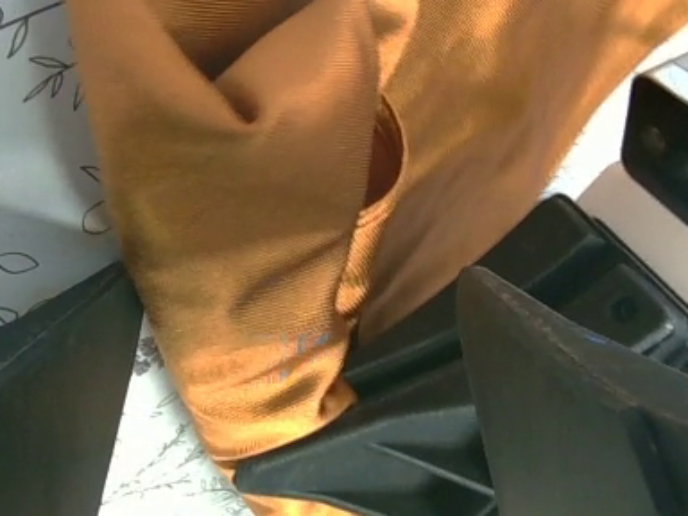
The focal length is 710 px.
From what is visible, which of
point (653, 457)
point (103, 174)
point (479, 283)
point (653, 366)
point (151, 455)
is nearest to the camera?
point (653, 457)

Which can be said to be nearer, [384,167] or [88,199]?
[88,199]

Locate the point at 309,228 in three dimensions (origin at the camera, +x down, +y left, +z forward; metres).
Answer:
(-0.006, 0.007, 0.140)

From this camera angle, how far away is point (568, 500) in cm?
9.3

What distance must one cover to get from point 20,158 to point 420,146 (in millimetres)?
112

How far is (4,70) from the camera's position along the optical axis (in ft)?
0.331

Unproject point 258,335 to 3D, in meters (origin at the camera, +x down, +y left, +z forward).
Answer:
(0.017, 0.019, 0.155)

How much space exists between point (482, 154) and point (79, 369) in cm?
15.1

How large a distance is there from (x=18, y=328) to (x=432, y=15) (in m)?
0.112

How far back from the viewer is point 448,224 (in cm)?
23.9

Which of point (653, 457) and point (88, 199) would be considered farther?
point (88, 199)

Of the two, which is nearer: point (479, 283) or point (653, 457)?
point (653, 457)

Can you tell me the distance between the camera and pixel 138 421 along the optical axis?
0.189 m

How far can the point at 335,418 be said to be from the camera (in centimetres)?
19.3

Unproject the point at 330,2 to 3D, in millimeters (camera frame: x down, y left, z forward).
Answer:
(-45, 2, 121)

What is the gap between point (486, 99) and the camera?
20.4 centimetres

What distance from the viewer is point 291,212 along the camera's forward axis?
0.443ft

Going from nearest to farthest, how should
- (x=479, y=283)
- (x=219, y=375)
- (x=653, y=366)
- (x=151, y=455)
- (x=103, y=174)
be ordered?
(x=653, y=366)
(x=103, y=174)
(x=479, y=283)
(x=219, y=375)
(x=151, y=455)

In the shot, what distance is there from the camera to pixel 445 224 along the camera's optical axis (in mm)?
237

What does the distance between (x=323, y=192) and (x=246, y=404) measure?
0.061 meters

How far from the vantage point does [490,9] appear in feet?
0.575

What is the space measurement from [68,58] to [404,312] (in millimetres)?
152

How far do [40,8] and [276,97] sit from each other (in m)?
0.039
